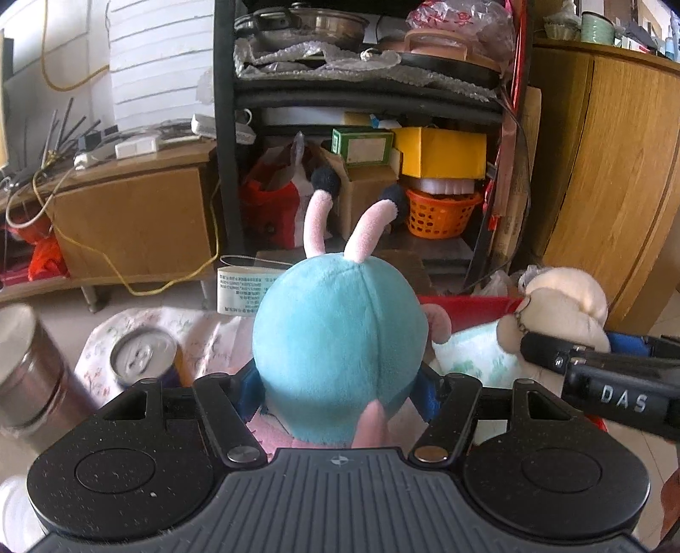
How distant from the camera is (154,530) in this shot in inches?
1.35

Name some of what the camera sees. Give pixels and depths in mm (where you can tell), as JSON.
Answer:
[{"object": "floral cloth", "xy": [128, 328]}, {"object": "steel flask", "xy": [26, 370]}, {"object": "teal plush toy", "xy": [340, 349], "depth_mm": 95}, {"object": "drink can", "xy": [145, 357], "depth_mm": 176}]

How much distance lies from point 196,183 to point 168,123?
0.245m

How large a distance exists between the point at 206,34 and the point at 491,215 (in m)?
0.833

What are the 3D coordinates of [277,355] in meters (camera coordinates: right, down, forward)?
(-0.020, 0.022, 0.099)

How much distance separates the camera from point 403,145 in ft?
2.143

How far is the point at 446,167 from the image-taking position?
63.5cm

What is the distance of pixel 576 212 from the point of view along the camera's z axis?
0.610 m

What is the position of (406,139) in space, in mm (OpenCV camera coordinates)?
(146, -323, 634)

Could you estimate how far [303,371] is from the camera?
9.6 centimetres

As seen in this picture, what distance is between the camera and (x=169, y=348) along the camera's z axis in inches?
7.29

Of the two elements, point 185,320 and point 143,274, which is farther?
point 143,274

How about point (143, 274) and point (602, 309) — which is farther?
point (143, 274)

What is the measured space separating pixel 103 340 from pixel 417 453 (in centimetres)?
39.6

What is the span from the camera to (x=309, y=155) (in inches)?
27.24

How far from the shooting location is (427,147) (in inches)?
23.74

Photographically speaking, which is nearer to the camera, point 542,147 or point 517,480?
point 517,480
